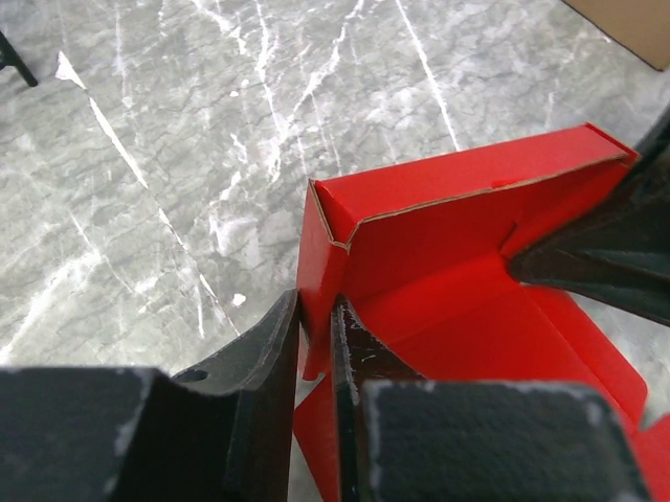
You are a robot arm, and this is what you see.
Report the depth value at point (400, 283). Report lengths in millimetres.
About 190 millimetres.
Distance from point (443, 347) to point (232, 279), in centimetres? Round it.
I get 10 centimetres.
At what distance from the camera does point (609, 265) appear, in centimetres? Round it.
The camera is 17 centimetres from point (609, 265).
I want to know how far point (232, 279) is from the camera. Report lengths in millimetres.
I'd estimate 196 millimetres.
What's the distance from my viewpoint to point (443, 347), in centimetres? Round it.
19 centimetres or so.
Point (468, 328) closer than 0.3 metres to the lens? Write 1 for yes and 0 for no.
1
